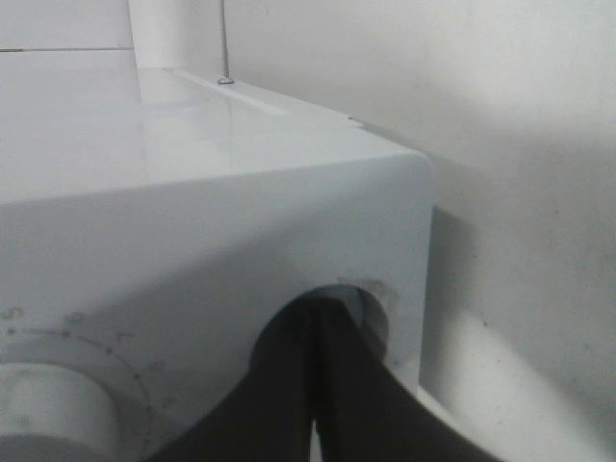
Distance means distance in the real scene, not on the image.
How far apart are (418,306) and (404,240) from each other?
0.061 ft

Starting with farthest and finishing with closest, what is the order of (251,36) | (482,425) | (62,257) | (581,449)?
1. (251,36)
2. (482,425)
3. (581,449)
4. (62,257)

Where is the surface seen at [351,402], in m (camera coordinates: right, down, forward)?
(0.007, 0.030, 0.075)

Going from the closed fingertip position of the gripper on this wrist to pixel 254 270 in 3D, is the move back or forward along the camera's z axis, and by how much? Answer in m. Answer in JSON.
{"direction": "back", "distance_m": 0.026}

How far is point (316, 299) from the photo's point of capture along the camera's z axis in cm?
10.5

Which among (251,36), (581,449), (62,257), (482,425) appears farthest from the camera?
(251,36)

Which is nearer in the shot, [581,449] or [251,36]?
[581,449]

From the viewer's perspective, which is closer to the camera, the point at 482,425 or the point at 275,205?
the point at 275,205

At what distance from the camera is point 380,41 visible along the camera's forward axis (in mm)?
155

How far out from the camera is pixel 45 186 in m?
0.082

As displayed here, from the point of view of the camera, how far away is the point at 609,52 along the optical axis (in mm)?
85

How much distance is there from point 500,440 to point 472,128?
0.080 metres

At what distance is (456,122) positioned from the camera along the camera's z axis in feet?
0.410

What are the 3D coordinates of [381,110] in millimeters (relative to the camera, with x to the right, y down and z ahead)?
(24, -34, 158)

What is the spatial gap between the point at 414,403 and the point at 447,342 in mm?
70

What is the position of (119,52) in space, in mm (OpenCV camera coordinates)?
(-305, -259, 783)

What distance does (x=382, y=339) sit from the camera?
0.114 metres

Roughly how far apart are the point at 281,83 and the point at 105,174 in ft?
0.540

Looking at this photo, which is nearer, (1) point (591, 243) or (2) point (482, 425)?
(1) point (591, 243)

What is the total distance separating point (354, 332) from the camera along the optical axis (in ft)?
0.328

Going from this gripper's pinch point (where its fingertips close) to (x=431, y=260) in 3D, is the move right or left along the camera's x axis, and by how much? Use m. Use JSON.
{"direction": "right", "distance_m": 0.037}

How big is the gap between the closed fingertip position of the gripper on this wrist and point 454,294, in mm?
44

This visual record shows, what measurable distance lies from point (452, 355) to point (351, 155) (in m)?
0.073

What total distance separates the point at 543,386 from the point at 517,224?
0.121 feet

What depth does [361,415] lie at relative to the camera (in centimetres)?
7.1

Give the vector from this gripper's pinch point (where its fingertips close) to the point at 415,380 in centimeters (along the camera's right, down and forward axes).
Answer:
(2.7, 1.2, 0.3)

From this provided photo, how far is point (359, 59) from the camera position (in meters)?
0.168
